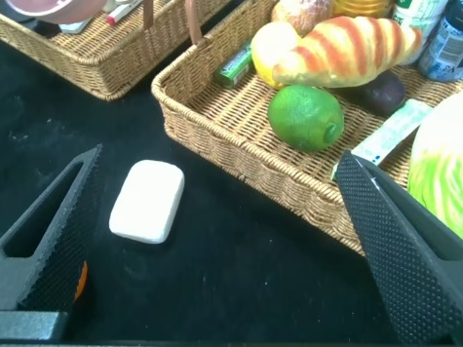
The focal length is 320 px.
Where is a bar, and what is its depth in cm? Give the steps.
Pixel: (148, 200)
Endpoints: (134, 240), (160, 161)
Apparent size = √((160 − 134)² + (240 − 161)²) = 83 px
Actual size ≈ 8.8 cm
Distance from the camera = focal length × actual size ÷ apparent size = 320 × 8.8 ÷ 83 = 33.9 cm
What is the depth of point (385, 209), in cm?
10.0
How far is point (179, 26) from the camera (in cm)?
46.3
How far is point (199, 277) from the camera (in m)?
0.296
